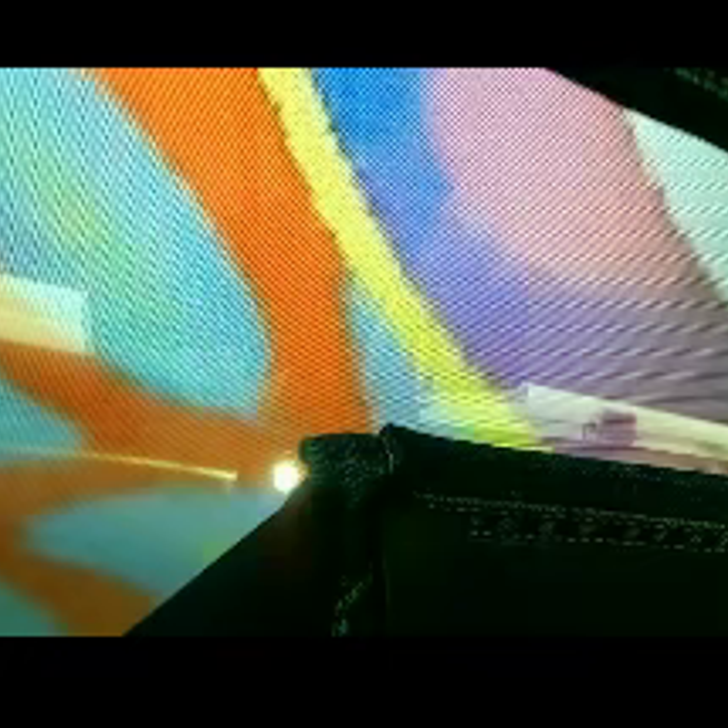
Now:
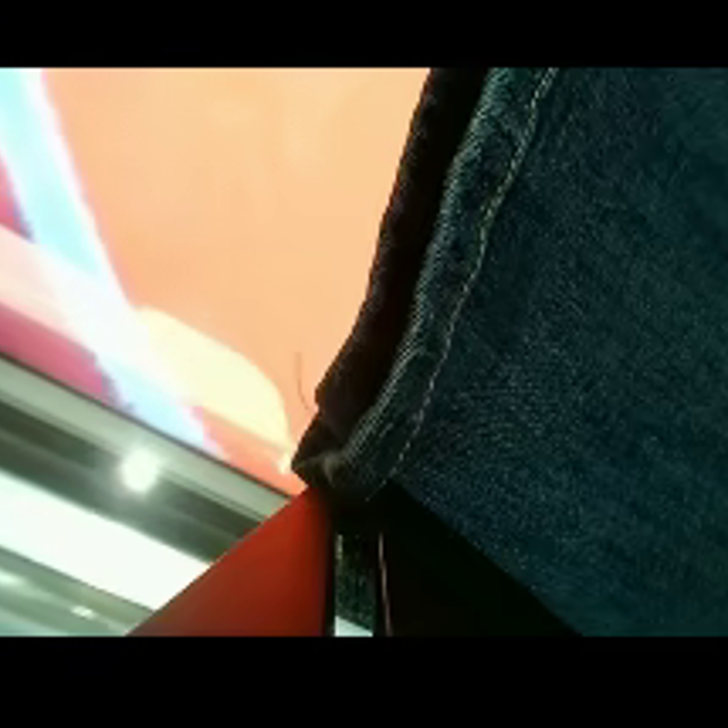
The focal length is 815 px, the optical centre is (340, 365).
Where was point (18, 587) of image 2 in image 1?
out of view
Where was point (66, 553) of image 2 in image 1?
out of view
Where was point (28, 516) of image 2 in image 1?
out of view
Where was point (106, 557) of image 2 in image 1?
out of view
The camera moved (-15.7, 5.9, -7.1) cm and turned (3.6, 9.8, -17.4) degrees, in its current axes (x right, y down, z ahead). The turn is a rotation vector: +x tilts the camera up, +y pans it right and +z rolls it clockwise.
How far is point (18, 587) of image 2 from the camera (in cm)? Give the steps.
Match in image 1: out of view, so can't triangulate
Estimated depth ≈ 27.5 cm
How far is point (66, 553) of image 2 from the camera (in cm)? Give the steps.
Match in image 1: out of view, so can't triangulate
Estimated depth ≈ 27.3 cm
